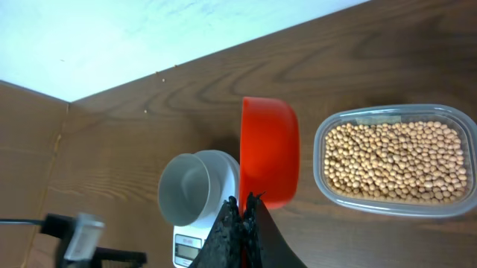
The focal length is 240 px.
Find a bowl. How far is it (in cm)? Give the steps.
Pixel: (408, 112)
Edge pixels: (395, 105), (395, 214)
Size in the image = 214 - 105 = 109 px
Physical size ≈ 12.0 cm
Distance from the camera = focal length * physical size / size in the image = 240 * 12.0 / 109 = 26.4 cm
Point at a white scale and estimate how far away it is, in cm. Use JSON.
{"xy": [189, 238], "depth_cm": 44.8}
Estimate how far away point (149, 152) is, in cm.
60.9
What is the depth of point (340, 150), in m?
0.31
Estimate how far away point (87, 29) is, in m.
0.52
